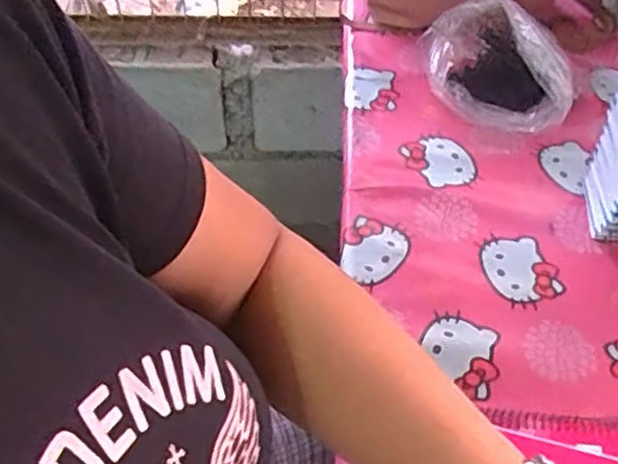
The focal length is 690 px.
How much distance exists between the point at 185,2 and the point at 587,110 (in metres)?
0.667

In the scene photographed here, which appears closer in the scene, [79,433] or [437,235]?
[79,433]

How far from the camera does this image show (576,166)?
777 mm

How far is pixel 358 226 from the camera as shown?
717 millimetres

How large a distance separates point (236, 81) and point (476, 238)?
61.8 centimetres

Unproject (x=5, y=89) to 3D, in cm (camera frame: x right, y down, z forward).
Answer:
(-10.6, -5.0, 24.6)

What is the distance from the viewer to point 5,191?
23.3cm

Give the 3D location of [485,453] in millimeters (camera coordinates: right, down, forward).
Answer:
(82, 102, 317)

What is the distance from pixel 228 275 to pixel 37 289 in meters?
0.137

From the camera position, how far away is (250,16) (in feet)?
3.861

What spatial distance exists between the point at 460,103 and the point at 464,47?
79mm

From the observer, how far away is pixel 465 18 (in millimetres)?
823

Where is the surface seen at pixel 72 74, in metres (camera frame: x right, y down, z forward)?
(-0.092, -0.061, 0.272)

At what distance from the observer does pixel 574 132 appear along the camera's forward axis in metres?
0.787

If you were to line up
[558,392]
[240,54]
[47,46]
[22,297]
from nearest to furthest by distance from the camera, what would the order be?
[22,297], [47,46], [558,392], [240,54]

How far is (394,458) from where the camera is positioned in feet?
1.088

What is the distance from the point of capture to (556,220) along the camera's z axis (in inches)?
28.46

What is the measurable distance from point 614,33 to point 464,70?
0.251 metres

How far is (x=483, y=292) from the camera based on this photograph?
0.671 m

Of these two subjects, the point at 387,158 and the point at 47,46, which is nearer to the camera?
the point at 47,46

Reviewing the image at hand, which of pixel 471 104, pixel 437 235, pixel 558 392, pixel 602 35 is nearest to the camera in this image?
pixel 558 392

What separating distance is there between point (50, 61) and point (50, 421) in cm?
13.0

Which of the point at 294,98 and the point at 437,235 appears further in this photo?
the point at 294,98
